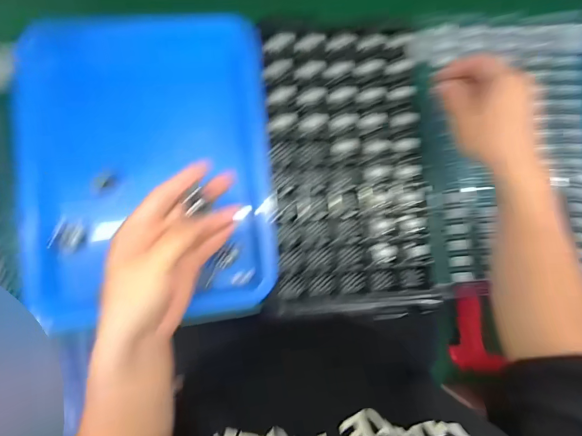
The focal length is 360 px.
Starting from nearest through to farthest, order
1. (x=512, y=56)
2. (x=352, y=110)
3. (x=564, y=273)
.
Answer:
(x=564, y=273) < (x=352, y=110) < (x=512, y=56)

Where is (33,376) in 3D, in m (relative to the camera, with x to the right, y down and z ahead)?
(-0.269, 0.165, 0.375)

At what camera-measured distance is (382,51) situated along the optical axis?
1.467ft

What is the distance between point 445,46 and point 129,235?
1.456ft

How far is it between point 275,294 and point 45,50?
377mm

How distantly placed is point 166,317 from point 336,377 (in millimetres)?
244

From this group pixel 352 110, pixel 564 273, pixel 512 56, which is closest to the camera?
pixel 564 273

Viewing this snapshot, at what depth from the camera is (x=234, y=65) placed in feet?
1.388

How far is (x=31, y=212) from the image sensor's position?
1.267 feet

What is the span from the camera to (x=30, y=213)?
0.386 m

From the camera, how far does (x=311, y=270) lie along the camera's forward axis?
43.7cm

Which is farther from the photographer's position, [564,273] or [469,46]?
[469,46]

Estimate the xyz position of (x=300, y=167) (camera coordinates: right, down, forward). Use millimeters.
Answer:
(12, -62, 439)

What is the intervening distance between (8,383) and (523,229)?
54.8cm

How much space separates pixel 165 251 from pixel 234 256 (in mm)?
133

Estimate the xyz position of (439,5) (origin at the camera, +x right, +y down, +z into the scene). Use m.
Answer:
(0.781, -1.117, 1.883)

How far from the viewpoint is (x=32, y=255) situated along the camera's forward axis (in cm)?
37.8

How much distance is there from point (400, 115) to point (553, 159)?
225 millimetres

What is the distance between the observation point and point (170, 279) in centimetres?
29.7

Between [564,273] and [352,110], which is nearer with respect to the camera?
[564,273]

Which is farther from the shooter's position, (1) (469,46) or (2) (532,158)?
(1) (469,46)

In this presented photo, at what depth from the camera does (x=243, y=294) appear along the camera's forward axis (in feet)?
1.347

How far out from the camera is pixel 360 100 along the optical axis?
44.0 centimetres
